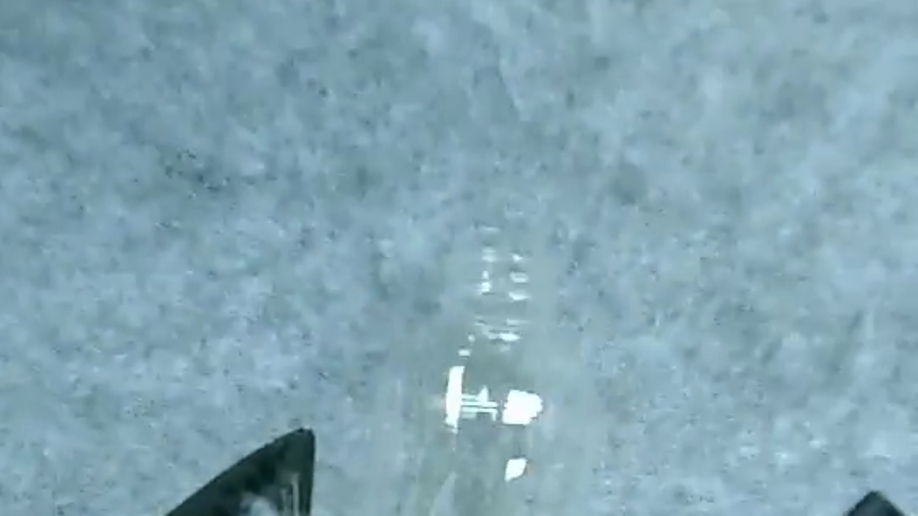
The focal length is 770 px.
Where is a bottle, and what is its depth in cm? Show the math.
Pixel: (477, 482)
Edges: (376, 462), (577, 503)
Size in pixels = √((577 − 376)² + (503 − 462)²) = 205 px
Physical size ≈ 4.7 cm
Depth = focal length × physical size ÷ size in pixels = 770 × 4.7 ÷ 205 = 17.7 cm
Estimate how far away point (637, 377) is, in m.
0.16
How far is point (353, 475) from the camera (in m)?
0.17
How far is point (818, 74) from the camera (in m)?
0.14
